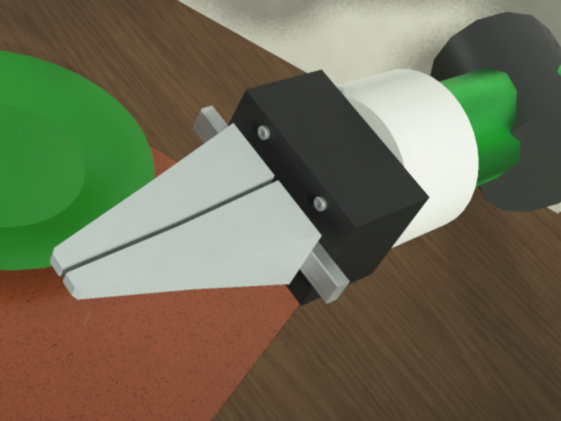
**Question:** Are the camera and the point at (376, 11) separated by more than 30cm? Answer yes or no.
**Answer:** Yes

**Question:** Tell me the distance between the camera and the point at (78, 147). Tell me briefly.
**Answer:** The point at (78, 147) sits 66.9cm from the camera.

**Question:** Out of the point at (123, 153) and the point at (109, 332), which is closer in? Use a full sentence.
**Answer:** Comparing the point at (123, 153) with the point at (109, 332), the nearer to the camera is the point at (109, 332).

